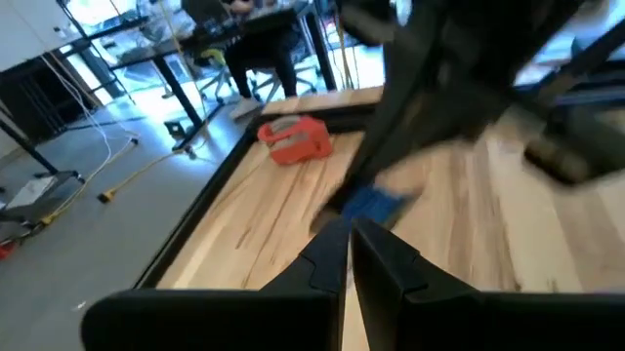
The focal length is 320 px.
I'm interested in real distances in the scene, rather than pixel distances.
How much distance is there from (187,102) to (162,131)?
606 mm

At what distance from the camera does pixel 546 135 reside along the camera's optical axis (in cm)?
16.0

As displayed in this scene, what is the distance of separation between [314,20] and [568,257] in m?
1.971

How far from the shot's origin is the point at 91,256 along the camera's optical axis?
6.418ft

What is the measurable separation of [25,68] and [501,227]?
4862 mm

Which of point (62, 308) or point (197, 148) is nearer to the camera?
point (62, 308)

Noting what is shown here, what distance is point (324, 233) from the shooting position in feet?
0.288

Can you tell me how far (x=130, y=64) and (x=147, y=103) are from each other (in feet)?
6.350

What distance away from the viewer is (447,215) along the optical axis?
1.254 feet

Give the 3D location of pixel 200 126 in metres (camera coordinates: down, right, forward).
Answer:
(-0.496, -1.084, 2.985)

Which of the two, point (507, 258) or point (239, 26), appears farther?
point (239, 26)

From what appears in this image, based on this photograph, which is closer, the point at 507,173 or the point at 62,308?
the point at 507,173

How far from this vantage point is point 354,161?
7.14 inches

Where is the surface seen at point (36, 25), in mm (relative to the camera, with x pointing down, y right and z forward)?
(-1654, -3013, 3389)

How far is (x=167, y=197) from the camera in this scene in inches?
87.84

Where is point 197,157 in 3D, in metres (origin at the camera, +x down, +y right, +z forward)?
(-0.172, -0.955, 2.564)

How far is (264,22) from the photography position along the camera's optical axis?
174.5 cm

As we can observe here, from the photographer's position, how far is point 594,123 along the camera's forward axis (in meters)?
0.143

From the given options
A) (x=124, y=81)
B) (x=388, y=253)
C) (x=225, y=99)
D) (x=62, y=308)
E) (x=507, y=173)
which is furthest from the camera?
(x=124, y=81)

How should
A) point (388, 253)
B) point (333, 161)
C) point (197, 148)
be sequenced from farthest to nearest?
point (197, 148), point (333, 161), point (388, 253)

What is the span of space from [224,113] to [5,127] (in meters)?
1.886

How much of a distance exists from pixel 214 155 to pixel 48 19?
280.1cm

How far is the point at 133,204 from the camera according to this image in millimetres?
2299
